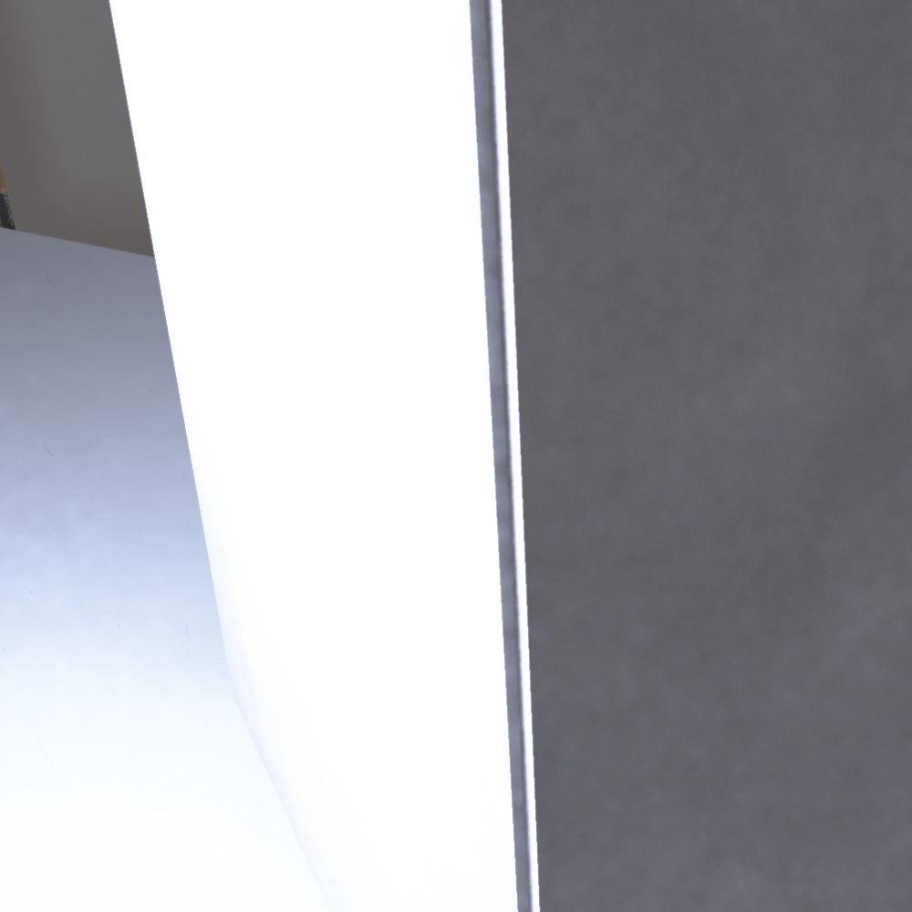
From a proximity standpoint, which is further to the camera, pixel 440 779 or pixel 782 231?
pixel 440 779

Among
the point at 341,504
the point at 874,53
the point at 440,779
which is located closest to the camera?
the point at 874,53

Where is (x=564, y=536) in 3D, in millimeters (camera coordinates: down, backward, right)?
(20, -339, 26)

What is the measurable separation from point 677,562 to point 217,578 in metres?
0.52

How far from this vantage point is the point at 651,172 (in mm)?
303

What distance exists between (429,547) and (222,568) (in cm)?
42.2

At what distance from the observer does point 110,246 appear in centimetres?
365.5

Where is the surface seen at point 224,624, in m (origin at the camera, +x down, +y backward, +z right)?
(0.102, -0.852, -0.140)

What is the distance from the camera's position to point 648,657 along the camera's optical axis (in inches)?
14.55

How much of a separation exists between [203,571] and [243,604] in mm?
275

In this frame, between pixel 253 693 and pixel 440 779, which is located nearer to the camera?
pixel 440 779

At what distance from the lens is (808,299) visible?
13.25 inches

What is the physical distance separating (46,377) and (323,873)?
737 millimetres

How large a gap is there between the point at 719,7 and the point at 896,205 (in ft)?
0.24

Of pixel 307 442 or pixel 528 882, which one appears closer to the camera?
pixel 528 882

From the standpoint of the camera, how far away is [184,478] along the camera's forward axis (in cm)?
114.7

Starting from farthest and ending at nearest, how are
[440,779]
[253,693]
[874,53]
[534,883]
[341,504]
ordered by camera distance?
1. [253,693]
2. [341,504]
3. [440,779]
4. [534,883]
5. [874,53]

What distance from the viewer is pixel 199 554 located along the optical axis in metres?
1.05

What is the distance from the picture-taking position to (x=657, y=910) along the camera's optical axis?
419mm

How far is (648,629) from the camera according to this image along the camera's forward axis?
365 mm

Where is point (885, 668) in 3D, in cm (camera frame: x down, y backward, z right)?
(6.2, -41.0, 12.5)

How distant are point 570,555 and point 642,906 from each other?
0.437ft

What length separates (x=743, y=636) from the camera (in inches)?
14.97
